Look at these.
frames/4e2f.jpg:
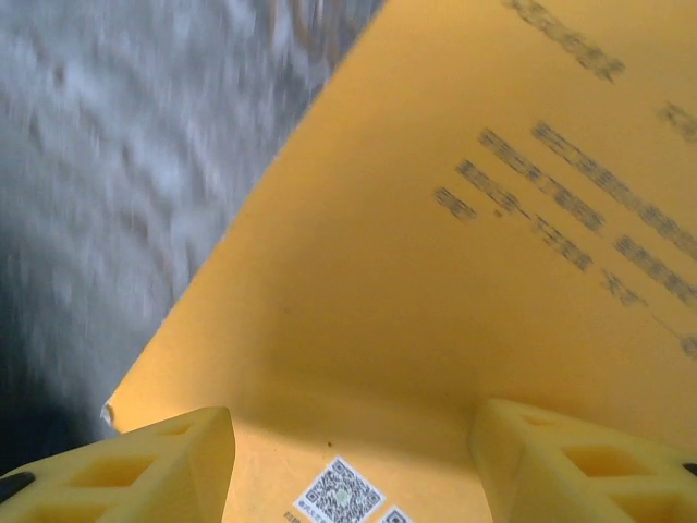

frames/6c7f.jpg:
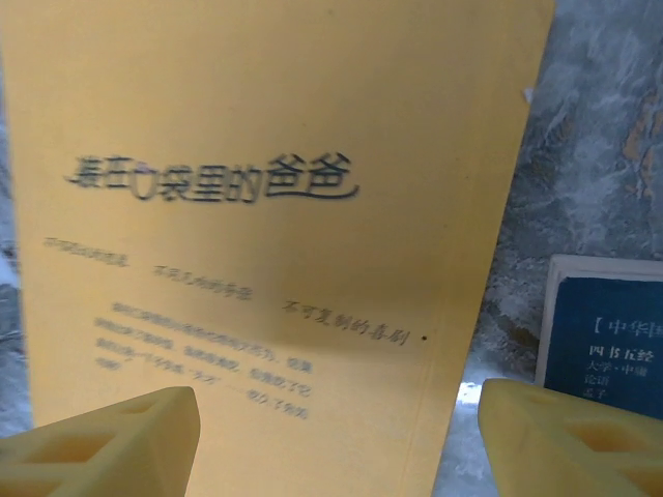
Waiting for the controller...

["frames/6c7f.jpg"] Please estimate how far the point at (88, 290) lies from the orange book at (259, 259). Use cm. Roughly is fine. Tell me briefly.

It comes to 7 cm.

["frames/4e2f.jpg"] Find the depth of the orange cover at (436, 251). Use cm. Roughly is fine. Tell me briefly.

Roughly 9 cm from the viewpoint.

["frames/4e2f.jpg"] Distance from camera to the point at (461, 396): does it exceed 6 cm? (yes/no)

yes

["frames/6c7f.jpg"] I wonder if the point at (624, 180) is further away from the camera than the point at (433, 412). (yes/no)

no

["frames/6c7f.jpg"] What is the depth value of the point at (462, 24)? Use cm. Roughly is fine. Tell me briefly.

Estimated at 9 cm.

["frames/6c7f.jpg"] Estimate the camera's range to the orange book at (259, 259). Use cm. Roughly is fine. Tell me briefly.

Its depth is about 12 cm.

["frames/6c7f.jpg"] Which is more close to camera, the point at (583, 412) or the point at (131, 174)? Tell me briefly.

The closer one is the point at (583, 412).

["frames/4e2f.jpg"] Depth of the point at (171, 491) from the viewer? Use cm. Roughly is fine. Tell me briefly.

It's roughly 6 cm from the lens.

